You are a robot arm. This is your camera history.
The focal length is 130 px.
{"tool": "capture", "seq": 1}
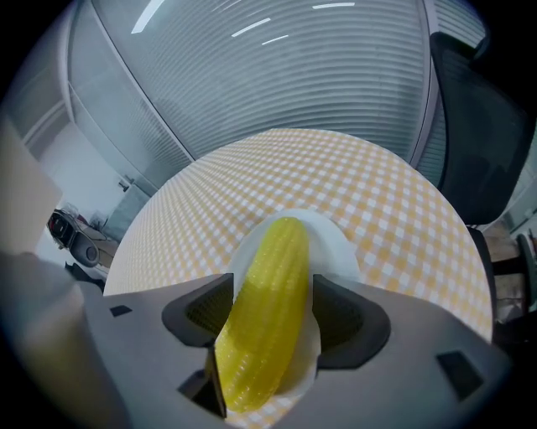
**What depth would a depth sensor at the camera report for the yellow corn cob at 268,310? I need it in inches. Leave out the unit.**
2.7

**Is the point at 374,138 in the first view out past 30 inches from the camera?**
No.

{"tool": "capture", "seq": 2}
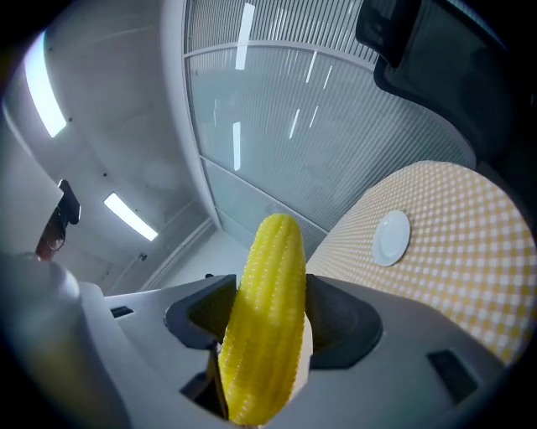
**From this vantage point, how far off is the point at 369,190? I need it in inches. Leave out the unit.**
21.3

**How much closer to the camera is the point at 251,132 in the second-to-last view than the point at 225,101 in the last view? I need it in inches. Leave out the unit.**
10.5

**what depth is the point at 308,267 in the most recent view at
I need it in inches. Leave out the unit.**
32.2

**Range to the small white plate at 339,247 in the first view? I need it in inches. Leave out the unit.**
3.8

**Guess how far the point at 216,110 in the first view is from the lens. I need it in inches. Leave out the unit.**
15.9

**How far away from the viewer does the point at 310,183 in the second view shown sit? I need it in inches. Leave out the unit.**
33.9

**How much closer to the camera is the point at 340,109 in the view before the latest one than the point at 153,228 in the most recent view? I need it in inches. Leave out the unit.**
84.5

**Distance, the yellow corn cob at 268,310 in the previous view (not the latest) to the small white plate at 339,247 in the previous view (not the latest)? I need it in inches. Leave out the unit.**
2.9

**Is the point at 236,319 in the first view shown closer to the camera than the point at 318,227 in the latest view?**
Yes.

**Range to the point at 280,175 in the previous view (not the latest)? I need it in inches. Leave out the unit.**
7.7

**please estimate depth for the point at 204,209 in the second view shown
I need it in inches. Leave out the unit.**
115.1

